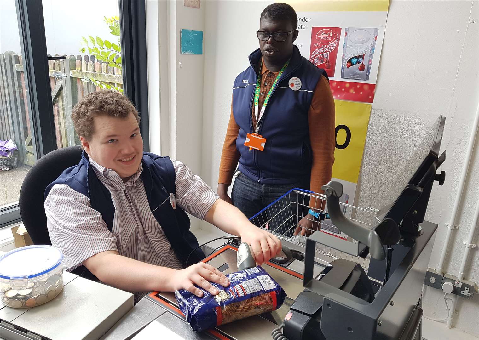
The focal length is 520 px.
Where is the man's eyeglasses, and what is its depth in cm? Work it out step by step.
Pixel: (274, 35)
Edges: (256, 35), (295, 30)
Size in pixels = √((295 − 256)² + (35 − 30)²) = 39 px
Actual size ≈ 13.7 cm
Distance = focal length × actual size / size in pixels = 520 × 13.7 / 39 = 182.7 cm
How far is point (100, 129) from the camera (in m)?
1.472
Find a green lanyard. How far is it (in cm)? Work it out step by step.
Pixel: (268, 95)
Edges: (255, 133), (288, 60)
Size in pixels = √((288 − 255)² + (133 − 60)²) = 80 px
Actual size ≈ 29.9 cm
Distance = focal length × actual size / size in pixels = 520 × 29.9 / 80 = 194.3 cm
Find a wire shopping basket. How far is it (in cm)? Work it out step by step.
Pixel: (299, 209)
Edges: (258, 212), (370, 227)
Size in pixels = √((370 − 258)² + (227 − 212)²) = 113 px
Actual size ≈ 39.6 cm
Distance = focal length × actual size / size in pixels = 520 × 39.6 / 113 = 182.2 cm
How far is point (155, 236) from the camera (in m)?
1.573
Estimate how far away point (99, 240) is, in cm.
140.3
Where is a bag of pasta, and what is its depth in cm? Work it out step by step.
Pixel: (232, 300)
Edges: (183, 313), (279, 286)
Size in pixels = √((279 − 183)² + (313 − 286)²) = 100 px
Actual size ≈ 22.5 cm
Distance = focal length × actual size / size in pixels = 520 × 22.5 / 100 = 117.0 cm
